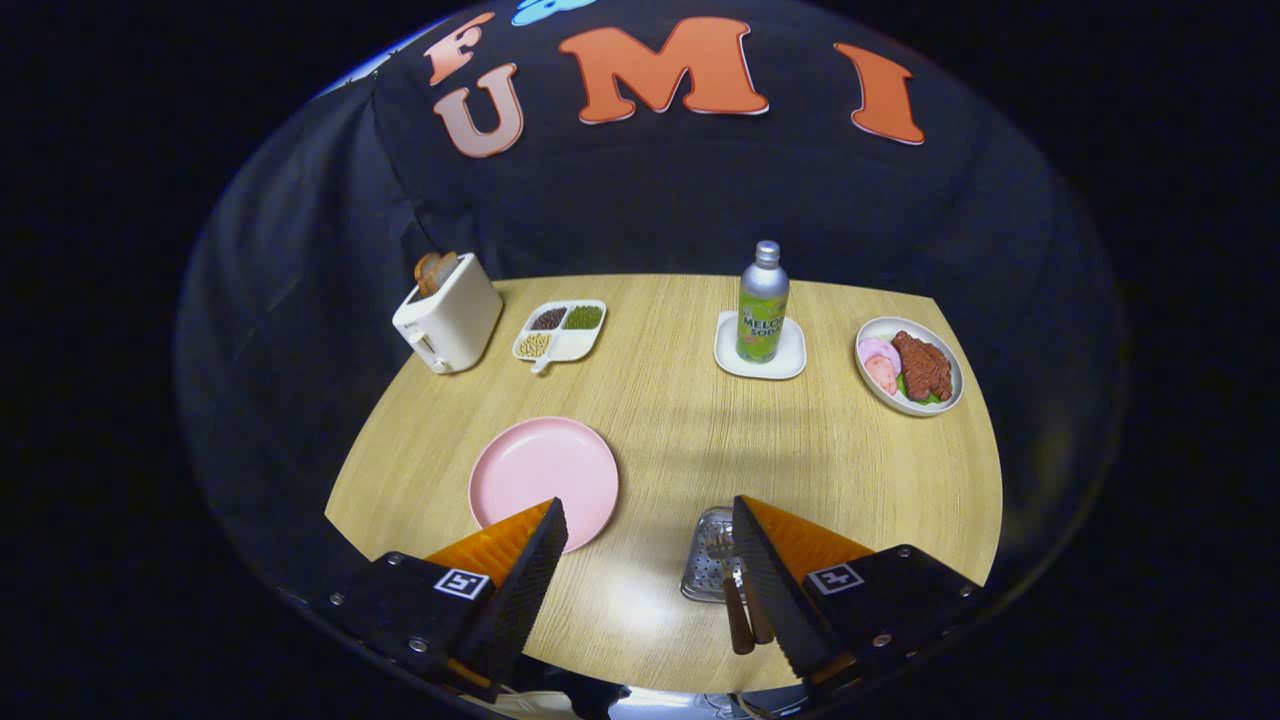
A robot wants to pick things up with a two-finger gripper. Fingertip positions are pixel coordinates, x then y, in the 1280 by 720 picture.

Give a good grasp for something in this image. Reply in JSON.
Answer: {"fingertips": [[743, 268], [791, 272]]}

